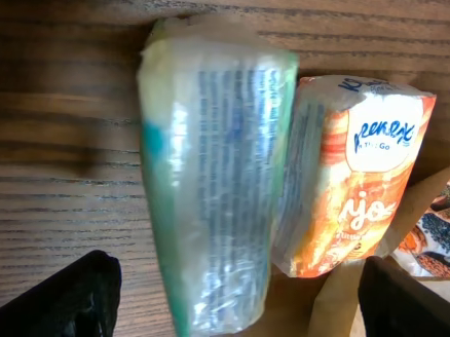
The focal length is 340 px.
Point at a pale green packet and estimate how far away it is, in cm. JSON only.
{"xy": [217, 78], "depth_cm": 6.6}
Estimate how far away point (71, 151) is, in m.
0.10
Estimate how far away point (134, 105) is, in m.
0.10
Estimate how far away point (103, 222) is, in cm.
12.1
